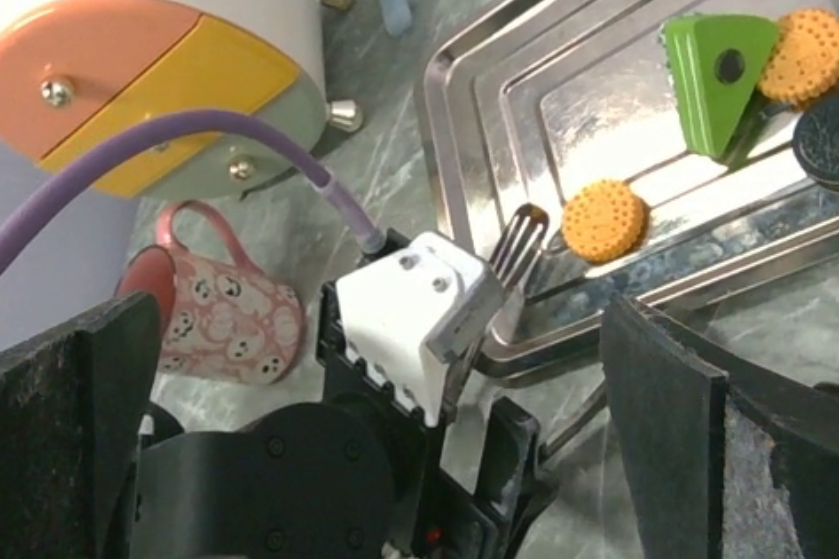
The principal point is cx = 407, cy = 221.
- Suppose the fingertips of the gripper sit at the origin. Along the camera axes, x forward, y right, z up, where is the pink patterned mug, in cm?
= [39.7, -11.7, -6.0]
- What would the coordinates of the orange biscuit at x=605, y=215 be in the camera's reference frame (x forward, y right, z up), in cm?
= [43.1, 11.1, 0.3]
